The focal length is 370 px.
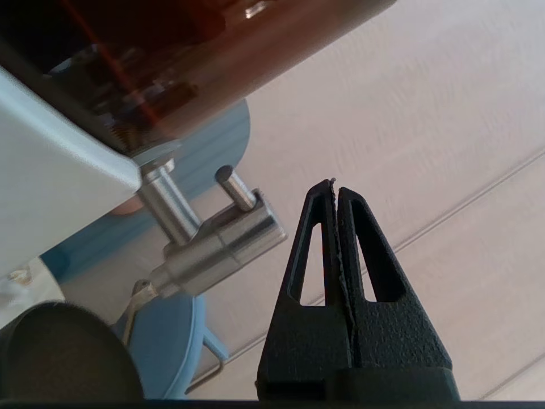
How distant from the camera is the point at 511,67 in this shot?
2.941ft

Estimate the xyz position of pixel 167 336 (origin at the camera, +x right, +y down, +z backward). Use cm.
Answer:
(-21.5, 27.2, -77.4)

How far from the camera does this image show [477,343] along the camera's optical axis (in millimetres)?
940

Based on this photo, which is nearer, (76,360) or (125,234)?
(76,360)

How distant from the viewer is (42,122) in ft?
0.33

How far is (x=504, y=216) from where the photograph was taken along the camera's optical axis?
91.9 centimetres

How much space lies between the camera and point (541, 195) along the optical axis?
2.982 ft

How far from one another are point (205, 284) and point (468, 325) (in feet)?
3.25

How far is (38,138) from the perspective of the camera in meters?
0.10

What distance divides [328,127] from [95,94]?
862 mm

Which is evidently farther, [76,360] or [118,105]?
[76,360]

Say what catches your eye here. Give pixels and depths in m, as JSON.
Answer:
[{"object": "tap", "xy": [218, 243], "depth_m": 0.165}]

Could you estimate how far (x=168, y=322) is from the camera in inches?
31.90

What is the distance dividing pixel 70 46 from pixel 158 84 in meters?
0.03

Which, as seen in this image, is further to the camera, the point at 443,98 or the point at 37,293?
the point at 443,98

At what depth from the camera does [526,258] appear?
0.92 m

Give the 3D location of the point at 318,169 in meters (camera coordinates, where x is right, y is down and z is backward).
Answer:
(0.119, -0.090, -0.948)

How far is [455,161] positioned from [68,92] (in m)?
0.97
